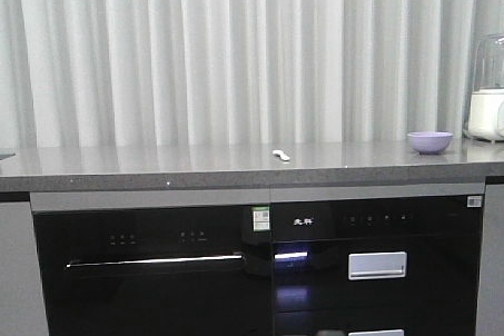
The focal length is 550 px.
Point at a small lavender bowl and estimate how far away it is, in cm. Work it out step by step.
Position in the image: (431, 141)
Edges: (408, 142), (450, 142)
Apparent size = 450 - 408 = 42 px
Actual size ≈ 11.8 cm
Depth = focal length × actual size / apparent size = 550 × 11.8 / 42 = 154.5 cm
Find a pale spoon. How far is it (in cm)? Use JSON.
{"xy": [282, 155], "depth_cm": 159.7}
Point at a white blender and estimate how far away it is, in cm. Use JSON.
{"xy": [501, 87], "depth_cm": 194.5}
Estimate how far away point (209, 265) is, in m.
1.445
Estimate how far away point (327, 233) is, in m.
1.476
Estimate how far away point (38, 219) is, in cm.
136.2
